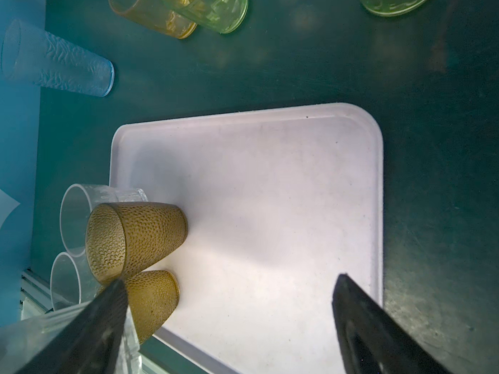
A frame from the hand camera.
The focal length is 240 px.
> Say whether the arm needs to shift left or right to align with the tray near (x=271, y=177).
right
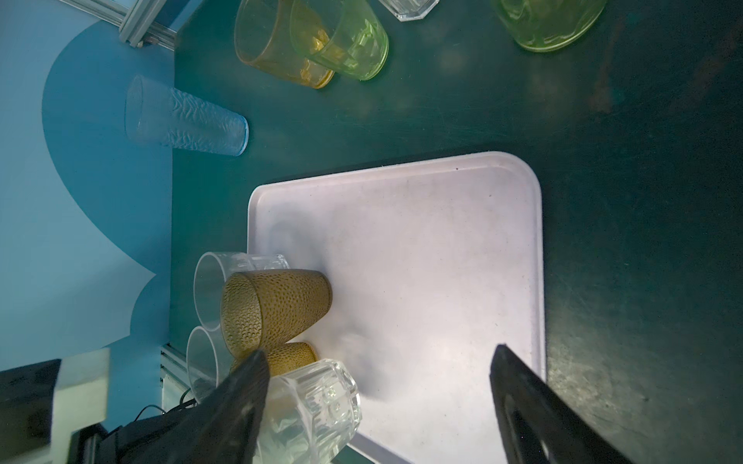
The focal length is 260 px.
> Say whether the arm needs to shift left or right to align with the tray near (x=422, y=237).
right
